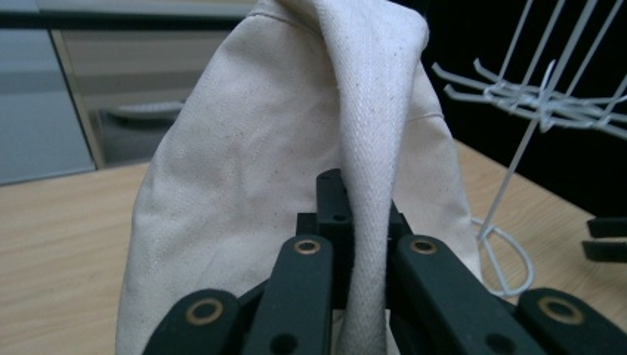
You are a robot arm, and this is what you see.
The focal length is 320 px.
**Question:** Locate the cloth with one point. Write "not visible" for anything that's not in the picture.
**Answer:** column 244, row 169

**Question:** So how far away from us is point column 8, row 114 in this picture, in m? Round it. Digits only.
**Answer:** 1.05

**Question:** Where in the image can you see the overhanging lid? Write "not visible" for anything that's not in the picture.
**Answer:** not visible

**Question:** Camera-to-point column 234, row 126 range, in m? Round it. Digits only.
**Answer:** 0.15

